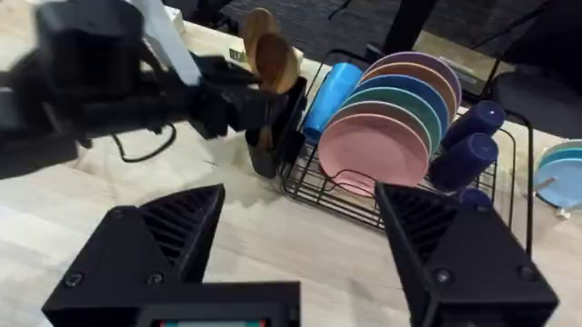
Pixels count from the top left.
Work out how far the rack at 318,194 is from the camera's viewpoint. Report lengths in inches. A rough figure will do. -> 23
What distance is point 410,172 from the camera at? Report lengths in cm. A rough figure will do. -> 54
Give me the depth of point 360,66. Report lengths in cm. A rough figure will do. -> 195
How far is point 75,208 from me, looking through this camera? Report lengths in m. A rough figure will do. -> 0.54
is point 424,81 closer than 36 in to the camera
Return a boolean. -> true
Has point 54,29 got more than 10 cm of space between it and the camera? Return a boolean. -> true
